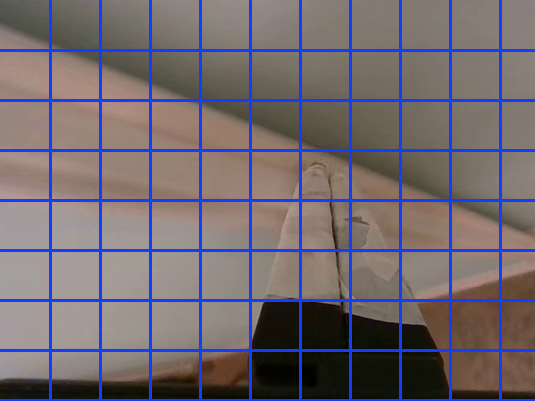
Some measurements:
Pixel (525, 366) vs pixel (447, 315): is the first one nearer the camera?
yep
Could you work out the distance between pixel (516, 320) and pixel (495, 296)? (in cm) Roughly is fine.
5 cm
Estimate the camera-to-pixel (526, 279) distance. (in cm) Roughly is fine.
58 cm
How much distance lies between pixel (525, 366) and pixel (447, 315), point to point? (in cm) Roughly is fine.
14 cm
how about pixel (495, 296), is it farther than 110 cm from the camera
nope
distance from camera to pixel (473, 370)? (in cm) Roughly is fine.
62 cm
